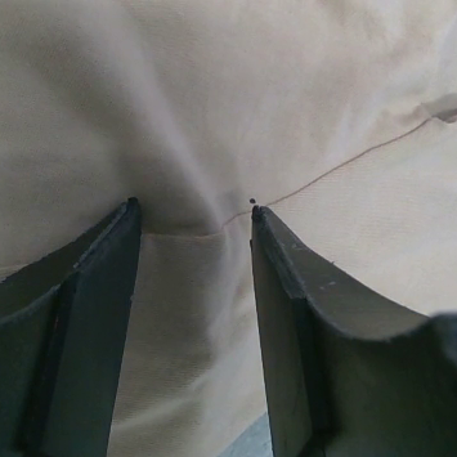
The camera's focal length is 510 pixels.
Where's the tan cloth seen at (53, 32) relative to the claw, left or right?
The tan cloth seen at (53, 32)? left.
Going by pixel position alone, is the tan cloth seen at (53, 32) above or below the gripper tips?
In the image, the tan cloth seen at (53, 32) is above the gripper tips.
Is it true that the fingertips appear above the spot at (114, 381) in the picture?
Yes.
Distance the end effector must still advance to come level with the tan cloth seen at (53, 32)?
Around 2.8 cm to go.
